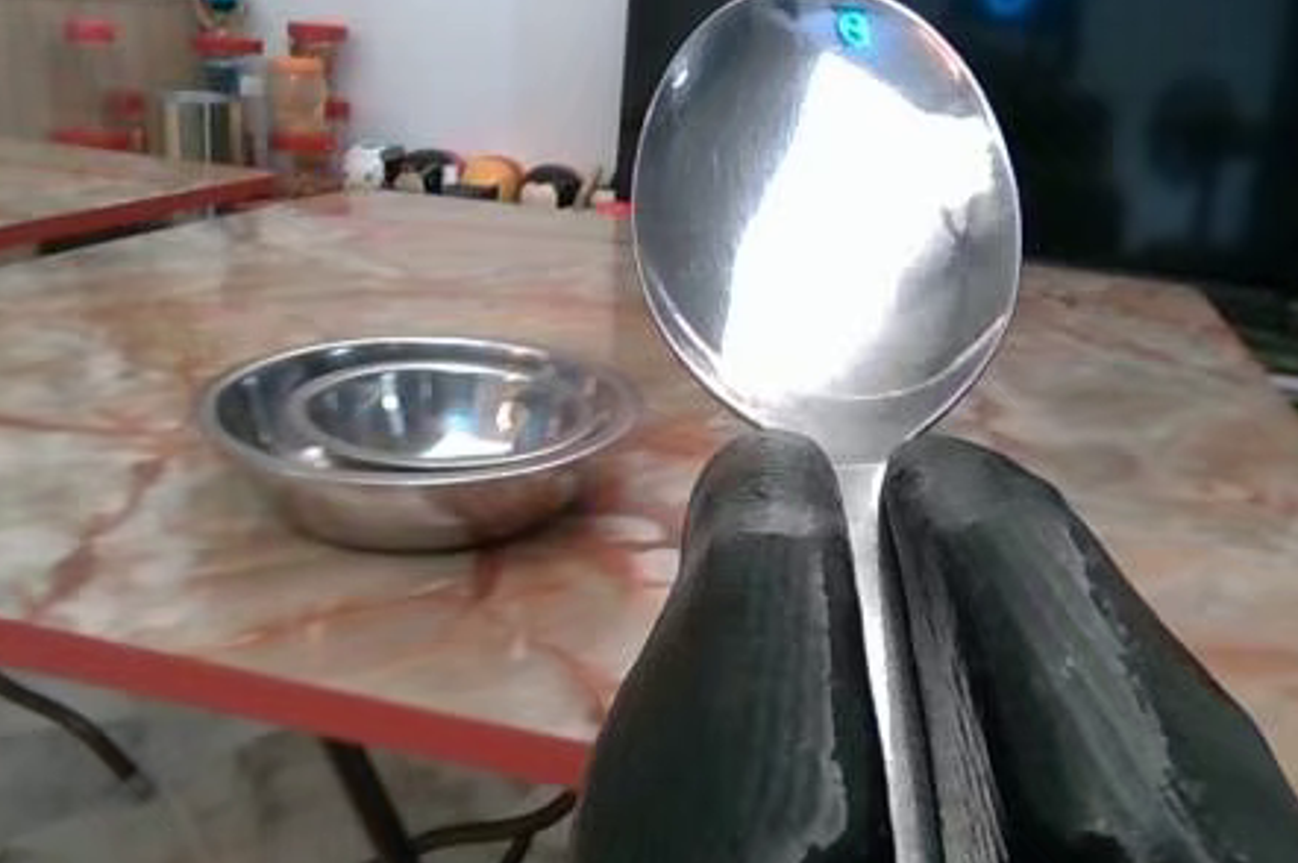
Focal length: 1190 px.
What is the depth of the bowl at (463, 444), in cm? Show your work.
Physical size ≈ 14.5 cm
Edges: (215, 444), (609, 444)
Size in pixels = 609 - 215 = 394 px
Distance from the camera = focal length × physical size / size in pixels = 1190 × 14.5 / 394 = 43.8 cm
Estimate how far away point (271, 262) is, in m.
0.926
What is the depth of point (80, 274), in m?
0.860
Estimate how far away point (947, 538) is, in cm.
7.9
